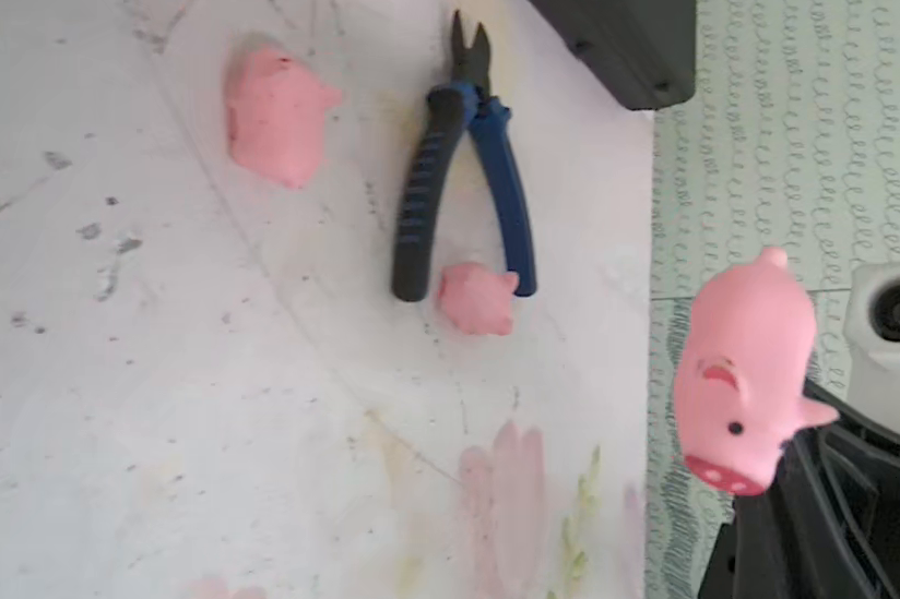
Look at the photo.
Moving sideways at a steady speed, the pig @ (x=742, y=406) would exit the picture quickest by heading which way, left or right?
right
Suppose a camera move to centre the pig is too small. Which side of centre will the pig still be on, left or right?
right
